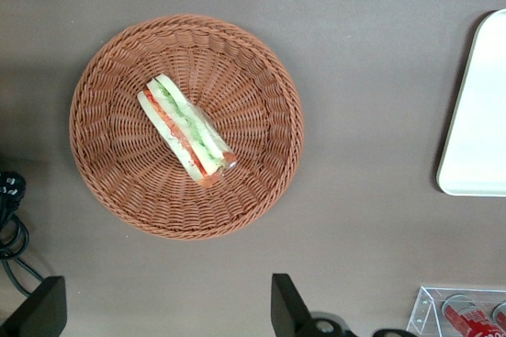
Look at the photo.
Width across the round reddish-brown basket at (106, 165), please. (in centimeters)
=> 28.8 centimeters
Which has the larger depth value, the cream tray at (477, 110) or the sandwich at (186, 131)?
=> the cream tray
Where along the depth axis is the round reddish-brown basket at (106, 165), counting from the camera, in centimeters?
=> 48.3 centimeters
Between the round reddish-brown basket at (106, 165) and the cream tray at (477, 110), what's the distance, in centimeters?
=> 52.6 centimeters
